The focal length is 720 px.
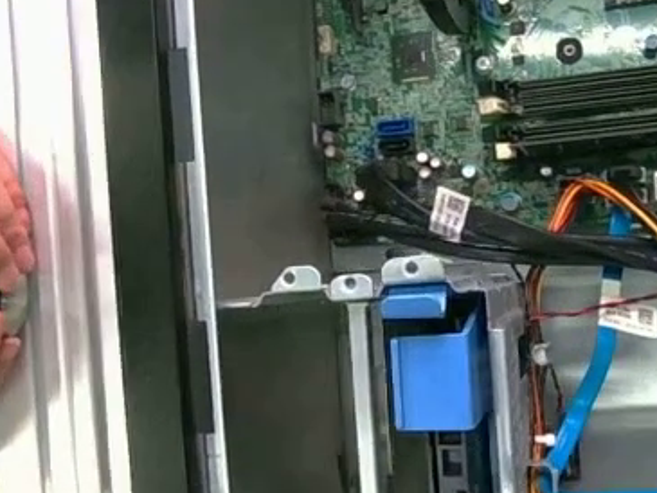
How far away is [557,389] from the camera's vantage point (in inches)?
11.81

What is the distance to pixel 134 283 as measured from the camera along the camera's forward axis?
20.6cm

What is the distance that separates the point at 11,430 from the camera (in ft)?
1.470

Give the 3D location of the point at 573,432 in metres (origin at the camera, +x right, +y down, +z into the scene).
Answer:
(0.093, 0.071, 0.261)

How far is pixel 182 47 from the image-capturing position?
0.209 metres

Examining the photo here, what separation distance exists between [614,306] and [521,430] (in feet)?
0.231

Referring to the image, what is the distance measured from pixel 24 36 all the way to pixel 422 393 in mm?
364

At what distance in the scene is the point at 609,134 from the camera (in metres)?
0.292

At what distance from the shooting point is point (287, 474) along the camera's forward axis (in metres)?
0.288

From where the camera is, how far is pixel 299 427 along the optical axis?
30.7 centimetres

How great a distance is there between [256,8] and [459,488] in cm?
19.6

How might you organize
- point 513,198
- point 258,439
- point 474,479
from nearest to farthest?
point 474,479
point 258,439
point 513,198

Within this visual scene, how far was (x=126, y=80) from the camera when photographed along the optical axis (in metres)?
0.208

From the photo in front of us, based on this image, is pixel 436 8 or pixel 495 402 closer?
pixel 495 402

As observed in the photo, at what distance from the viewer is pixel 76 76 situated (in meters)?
0.435

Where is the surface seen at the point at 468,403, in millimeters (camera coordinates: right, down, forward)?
(38, 43, 189)

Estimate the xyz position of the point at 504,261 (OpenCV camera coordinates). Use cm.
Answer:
(6.7, 0.6, 26.8)

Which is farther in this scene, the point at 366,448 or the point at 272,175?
the point at 272,175

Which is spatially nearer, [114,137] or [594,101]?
[114,137]

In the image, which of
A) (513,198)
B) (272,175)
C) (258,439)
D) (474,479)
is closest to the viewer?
(474,479)

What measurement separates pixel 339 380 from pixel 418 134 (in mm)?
128

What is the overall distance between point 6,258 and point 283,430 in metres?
0.211

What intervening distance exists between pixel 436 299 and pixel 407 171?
0.458ft
